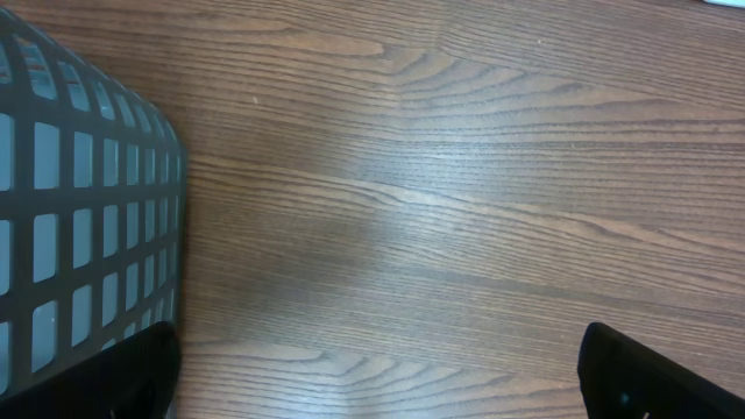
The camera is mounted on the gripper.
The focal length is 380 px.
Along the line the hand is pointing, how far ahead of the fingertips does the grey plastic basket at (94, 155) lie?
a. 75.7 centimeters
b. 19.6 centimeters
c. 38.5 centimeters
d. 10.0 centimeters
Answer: d
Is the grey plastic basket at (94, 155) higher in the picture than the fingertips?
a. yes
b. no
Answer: a
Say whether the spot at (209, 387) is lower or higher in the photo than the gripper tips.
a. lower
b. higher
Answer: a
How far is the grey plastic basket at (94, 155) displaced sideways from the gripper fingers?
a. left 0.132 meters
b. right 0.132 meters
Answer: a
